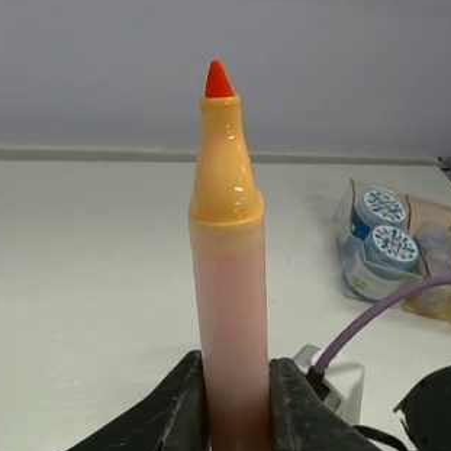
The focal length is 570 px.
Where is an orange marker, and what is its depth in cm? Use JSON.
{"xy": [225, 209], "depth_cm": 9.8}
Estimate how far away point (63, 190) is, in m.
0.620
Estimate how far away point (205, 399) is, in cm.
10.9
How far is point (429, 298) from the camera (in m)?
0.677
